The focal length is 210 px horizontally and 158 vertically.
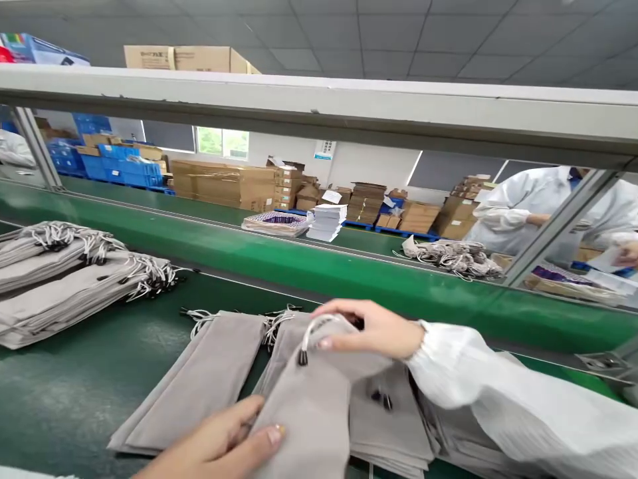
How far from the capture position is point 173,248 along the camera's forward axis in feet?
2.07

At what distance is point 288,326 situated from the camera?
32.7cm

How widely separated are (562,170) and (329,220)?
0.96m

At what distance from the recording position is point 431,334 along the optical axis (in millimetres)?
196

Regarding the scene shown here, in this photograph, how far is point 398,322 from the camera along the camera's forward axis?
0.700 ft

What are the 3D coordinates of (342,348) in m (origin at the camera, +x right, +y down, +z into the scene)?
(0.023, 0.143, 0.203)

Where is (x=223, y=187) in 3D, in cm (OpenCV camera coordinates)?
(-56.7, -40.7, 120.8)

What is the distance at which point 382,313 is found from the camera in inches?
8.73

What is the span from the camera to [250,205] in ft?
4.38

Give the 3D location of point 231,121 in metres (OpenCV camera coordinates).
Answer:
(-0.246, -0.437, 0.577)

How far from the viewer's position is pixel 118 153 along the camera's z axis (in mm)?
4167

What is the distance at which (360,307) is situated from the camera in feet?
0.75

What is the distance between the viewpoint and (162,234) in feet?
2.33
